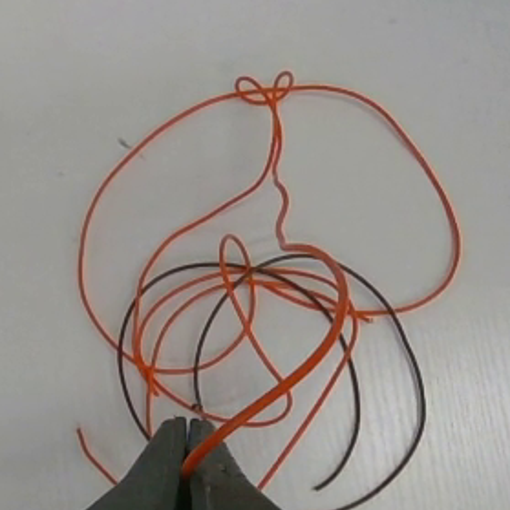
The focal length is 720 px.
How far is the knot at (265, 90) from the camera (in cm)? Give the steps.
Physical size: about 2.5 cm
Edges: (239, 94), (293, 86)
Apparent size = sqrt((293 - 239)^2 + (94 - 86)^2) = 55 px
Depth = focal length * physical size / apparent size = 720 * 2.5 / 55 = 32.7 cm
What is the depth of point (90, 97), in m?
0.340
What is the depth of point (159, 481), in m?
0.106
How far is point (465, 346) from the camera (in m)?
0.306
